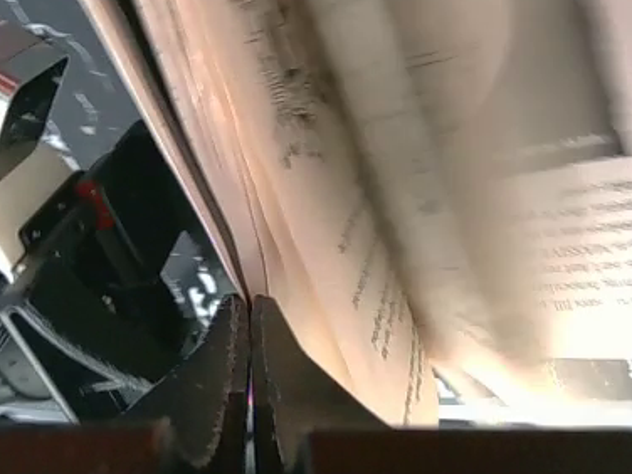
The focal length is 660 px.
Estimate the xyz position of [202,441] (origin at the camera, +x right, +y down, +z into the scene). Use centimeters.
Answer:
(-1.2, 2.2, 6.9)

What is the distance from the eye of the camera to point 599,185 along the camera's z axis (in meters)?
0.229

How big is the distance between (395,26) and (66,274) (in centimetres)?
14.0

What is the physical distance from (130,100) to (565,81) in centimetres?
21.0

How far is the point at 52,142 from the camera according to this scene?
0.375m

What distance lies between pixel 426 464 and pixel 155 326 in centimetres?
24.8

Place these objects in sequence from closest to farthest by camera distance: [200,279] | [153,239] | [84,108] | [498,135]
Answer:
[498,135] → [153,239] → [84,108] → [200,279]

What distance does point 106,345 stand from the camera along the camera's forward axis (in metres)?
0.191

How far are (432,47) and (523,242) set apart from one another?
0.260 ft

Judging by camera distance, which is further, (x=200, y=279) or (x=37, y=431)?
(x=200, y=279)

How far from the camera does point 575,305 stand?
0.255 m

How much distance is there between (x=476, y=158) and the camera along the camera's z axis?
0.807ft

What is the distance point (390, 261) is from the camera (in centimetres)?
26.7

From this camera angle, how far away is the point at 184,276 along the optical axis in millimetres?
394

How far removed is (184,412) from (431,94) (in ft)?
0.607

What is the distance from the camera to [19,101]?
0.621 ft

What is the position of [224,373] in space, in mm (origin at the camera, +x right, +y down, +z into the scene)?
(-13, 20, 96)

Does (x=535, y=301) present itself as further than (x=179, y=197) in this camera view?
No

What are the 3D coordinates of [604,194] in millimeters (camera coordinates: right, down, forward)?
(96, -15, 229)

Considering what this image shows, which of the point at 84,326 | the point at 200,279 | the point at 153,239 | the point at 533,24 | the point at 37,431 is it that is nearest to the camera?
the point at 37,431

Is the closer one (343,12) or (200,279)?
(343,12)

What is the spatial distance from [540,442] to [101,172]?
22.7cm

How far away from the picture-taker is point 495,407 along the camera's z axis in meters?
0.344
